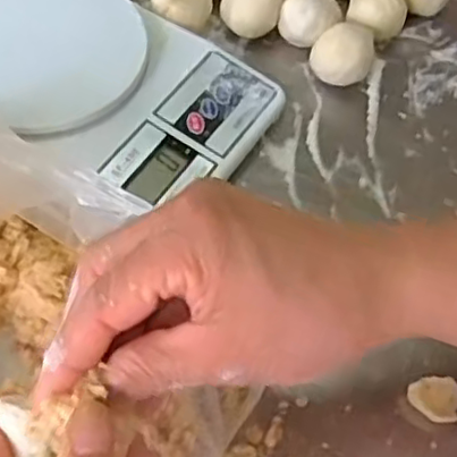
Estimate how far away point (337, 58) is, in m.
0.48
